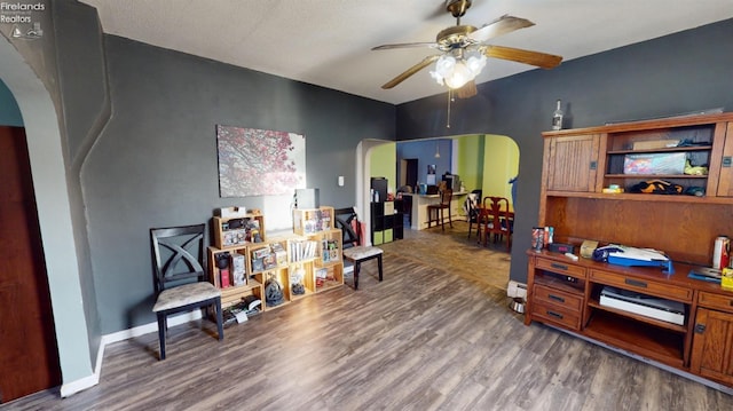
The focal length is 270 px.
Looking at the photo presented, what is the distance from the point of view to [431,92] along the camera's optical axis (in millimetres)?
3916

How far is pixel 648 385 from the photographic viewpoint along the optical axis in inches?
77.8

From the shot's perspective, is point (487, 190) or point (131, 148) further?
point (487, 190)

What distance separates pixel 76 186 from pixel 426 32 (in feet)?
9.78

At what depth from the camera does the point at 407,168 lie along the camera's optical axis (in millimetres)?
9898

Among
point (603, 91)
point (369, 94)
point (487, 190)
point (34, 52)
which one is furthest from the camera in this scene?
point (487, 190)

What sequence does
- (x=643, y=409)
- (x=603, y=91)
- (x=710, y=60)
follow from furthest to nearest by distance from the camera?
(x=603, y=91) > (x=710, y=60) > (x=643, y=409)

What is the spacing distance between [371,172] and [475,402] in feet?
15.1

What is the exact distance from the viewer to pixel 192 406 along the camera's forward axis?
1.78 metres

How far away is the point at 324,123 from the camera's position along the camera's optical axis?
3791 mm

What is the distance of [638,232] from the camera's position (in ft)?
8.26

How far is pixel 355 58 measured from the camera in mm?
2768

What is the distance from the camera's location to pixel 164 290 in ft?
8.40

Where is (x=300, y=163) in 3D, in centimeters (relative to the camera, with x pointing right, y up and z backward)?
(-86, 55, -356)

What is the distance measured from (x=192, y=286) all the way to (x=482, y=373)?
262 cm

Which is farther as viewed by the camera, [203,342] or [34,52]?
[203,342]

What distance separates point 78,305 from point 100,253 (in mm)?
678

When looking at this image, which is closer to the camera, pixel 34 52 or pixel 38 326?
pixel 34 52

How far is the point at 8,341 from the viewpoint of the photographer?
70.2 inches

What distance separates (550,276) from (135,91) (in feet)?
14.2

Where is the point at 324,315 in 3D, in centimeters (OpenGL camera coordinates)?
(-45, -119, -295)

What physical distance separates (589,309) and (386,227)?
12.2ft

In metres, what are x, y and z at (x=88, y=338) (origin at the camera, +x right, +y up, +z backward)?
(-1.96, -0.94, -1.92)
